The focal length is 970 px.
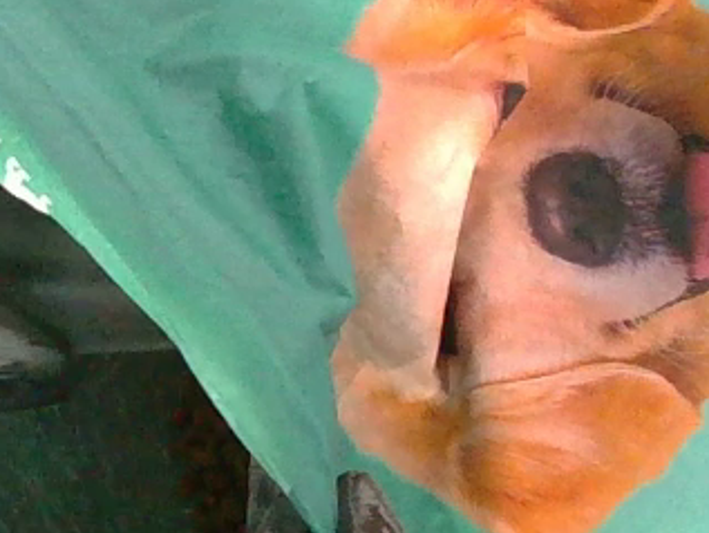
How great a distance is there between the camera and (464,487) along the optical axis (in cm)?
14.7

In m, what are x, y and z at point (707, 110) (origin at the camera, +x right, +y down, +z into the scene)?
(0.062, -0.027, 0.175)

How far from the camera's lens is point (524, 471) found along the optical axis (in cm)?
15.1

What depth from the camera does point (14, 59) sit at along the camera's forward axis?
130mm

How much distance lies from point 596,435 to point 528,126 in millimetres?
52

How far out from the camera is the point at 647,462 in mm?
157

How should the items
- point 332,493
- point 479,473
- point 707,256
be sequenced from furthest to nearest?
point 707,256 → point 479,473 → point 332,493

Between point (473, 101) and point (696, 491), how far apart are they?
2.94 inches

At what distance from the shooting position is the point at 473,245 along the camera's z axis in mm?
157

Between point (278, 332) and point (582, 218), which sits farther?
point (582, 218)

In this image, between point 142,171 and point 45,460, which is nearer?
point 142,171

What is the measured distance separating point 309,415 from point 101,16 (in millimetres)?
66

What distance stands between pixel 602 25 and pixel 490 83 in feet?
0.080

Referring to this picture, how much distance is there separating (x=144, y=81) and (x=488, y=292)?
6.2cm

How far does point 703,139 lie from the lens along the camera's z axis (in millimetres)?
175

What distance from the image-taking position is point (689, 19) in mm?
173

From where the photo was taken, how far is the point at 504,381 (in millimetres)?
154

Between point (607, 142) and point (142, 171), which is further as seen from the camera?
point (607, 142)

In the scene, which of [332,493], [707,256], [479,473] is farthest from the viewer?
[707,256]

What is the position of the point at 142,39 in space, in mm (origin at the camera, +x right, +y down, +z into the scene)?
(-31, -32, 143)

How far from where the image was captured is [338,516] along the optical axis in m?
0.118

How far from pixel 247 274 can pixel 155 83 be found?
0.032 metres

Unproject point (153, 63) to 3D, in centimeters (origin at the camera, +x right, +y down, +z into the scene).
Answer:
(-2.9, -2.9, 14.2)
